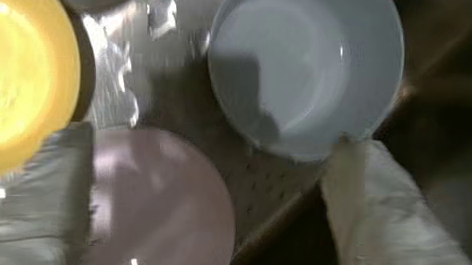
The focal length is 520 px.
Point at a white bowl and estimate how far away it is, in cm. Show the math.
Position in the image: (307, 50)
Opposite edges: (217, 98), (396, 10)
Apparent size = √((396 - 217)² + (98 - 10)²) = 199 px
True size ≈ 11.6 cm
Distance from the camera = focal length × true size / apparent size = 520 × 11.6 / 199 = 30.3 cm
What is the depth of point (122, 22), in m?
0.321
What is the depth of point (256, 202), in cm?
34.3
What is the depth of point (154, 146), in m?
0.293
